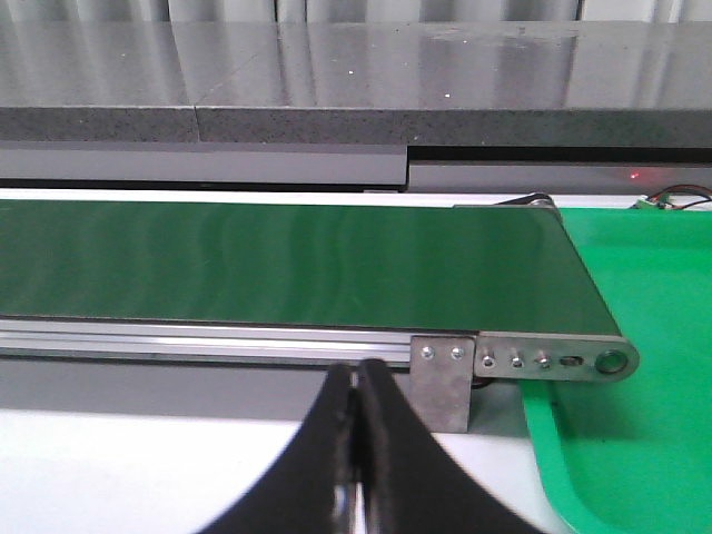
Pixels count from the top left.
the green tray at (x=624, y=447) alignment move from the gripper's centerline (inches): 5.7 right / 5.2 down
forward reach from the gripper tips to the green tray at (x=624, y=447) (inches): 5.6
